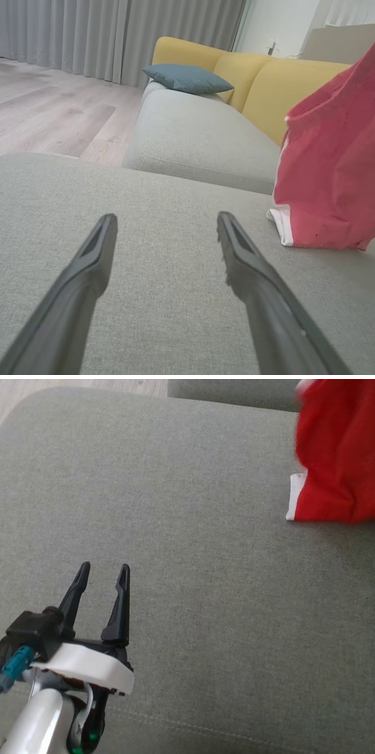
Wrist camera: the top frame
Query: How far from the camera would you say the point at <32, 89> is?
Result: Depth: 2.20 metres.
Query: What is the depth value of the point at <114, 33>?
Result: 3.25 metres, roughly.
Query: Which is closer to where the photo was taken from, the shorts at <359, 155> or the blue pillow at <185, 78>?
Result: Looks like the shorts.
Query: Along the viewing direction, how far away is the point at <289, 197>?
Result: It's 0.36 metres away.
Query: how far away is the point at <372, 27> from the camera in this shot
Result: Maybe 1.19 metres.
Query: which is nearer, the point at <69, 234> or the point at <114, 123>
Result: The nearer one is the point at <69, 234>.
